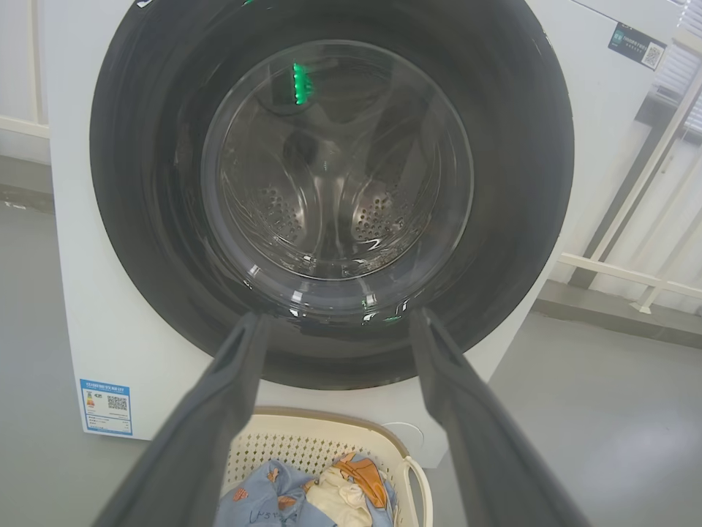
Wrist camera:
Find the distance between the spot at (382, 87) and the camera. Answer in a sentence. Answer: It's roughly 34.5 centimeters from the lens.
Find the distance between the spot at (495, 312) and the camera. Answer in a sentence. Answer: It's roughly 41.6 centimeters from the lens.
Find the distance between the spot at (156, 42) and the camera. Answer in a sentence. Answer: It's roughly 28.3 centimeters from the lens.
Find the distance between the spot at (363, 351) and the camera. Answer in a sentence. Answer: It's roughly 43.8 centimeters from the lens.
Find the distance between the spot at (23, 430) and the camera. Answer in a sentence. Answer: It's roughly 51.6 centimeters from the lens.
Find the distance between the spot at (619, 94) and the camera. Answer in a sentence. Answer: It's roughly 35.6 centimeters from the lens.
